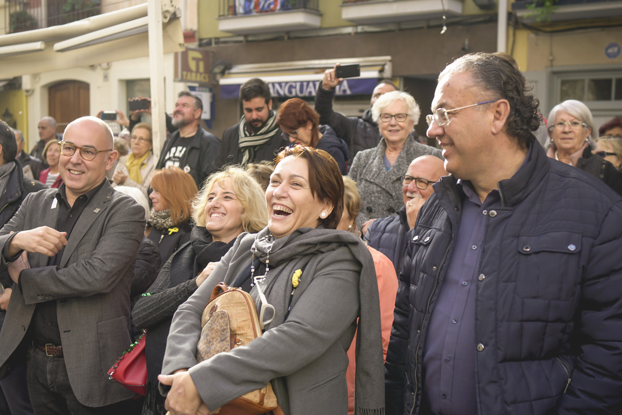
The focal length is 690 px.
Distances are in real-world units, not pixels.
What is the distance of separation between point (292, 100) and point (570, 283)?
11.7 ft

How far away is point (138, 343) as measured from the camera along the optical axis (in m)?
3.14

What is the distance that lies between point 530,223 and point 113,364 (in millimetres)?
2139

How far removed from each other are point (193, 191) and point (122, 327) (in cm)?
101

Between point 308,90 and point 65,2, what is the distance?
280 inches

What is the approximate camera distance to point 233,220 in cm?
331

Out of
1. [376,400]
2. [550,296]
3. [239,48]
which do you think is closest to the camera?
[550,296]

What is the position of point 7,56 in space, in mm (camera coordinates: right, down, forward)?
(-3654, -1819, 8268)

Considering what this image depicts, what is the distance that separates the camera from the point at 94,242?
11.0ft

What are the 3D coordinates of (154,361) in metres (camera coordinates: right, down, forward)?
(-0.70, 0.69, 3.05)

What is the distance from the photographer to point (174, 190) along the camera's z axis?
406 centimetres

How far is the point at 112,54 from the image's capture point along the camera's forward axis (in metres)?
7.30

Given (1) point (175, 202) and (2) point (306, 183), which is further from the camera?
(1) point (175, 202)

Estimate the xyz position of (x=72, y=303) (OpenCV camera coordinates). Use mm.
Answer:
(-1155, 465, 3288)

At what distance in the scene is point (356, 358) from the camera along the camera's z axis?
7.96 feet

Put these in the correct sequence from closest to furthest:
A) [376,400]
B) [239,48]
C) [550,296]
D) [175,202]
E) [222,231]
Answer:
[550,296], [376,400], [222,231], [175,202], [239,48]

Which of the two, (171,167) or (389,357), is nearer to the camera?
(389,357)

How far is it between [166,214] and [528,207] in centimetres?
246

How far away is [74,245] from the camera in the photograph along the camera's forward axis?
11.0 ft

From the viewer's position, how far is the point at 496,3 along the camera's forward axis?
42.5 feet

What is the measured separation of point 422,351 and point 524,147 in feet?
2.42

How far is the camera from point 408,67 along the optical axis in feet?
46.0

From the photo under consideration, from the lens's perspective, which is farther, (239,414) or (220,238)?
(220,238)
